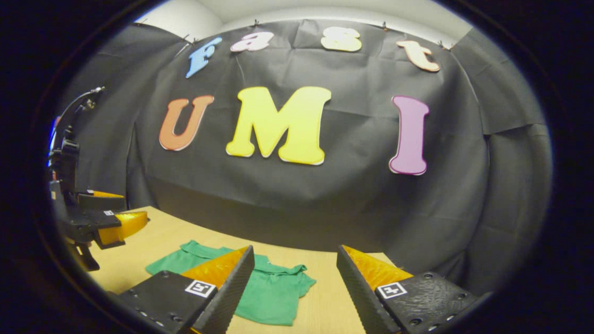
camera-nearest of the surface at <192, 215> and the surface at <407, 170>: The surface at <407, 170>
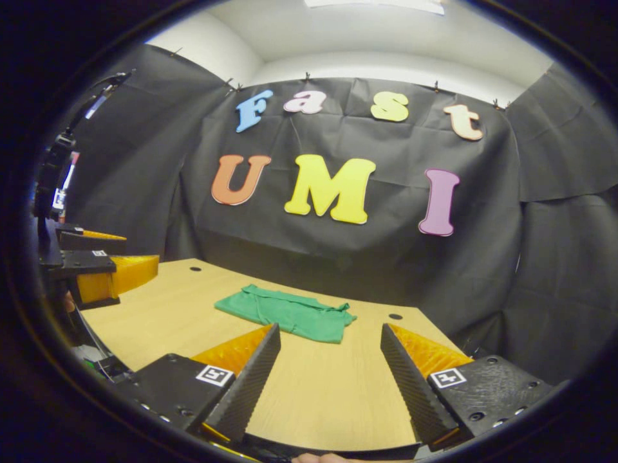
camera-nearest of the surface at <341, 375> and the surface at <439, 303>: The surface at <341, 375>
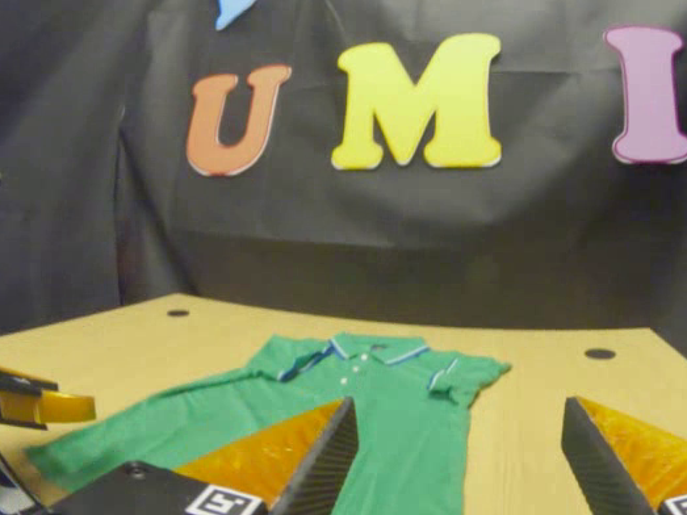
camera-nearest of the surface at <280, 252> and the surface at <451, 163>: The surface at <451, 163>
